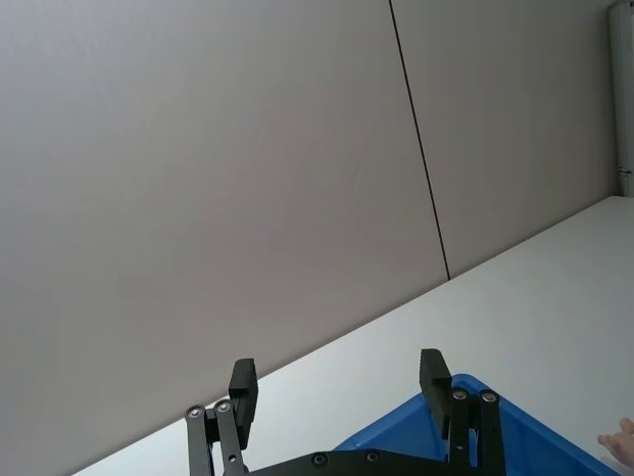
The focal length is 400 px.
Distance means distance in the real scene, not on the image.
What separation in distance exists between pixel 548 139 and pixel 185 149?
0.610m

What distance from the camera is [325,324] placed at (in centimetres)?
59.7

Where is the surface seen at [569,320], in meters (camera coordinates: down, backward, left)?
(0.105, -0.513, -0.323)

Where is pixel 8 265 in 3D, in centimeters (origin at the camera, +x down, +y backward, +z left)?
(2.9, -42.3, 32.8)

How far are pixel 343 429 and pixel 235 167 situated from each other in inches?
13.17

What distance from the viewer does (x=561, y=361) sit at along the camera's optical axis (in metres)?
0.456

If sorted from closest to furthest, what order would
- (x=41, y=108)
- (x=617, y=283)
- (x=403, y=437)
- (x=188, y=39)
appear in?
(x=403, y=437) → (x=41, y=108) → (x=188, y=39) → (x=617, y=283)

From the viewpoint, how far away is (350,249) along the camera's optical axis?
1.943 feet

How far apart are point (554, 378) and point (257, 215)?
0.393m

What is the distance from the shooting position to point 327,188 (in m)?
0.560

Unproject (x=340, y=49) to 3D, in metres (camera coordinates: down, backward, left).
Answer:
(-0.252, -0.532, -0.031)

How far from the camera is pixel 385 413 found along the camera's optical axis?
0.456 m

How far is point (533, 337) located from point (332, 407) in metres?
0.265

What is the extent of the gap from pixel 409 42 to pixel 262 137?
25.8 cm

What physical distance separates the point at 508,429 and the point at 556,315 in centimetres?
26.4

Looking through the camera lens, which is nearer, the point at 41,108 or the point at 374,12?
the point at 41,108

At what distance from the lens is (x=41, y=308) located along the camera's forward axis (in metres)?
0.440

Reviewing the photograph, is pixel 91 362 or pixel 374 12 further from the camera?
pixel 374 12

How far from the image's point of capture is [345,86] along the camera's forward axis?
54.4cm

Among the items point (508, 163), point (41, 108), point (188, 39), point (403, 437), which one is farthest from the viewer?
point (508, 163)

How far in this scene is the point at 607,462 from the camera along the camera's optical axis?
1.112 ft

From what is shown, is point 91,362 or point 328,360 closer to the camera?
point 91,362

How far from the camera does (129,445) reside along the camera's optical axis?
0.508 meters
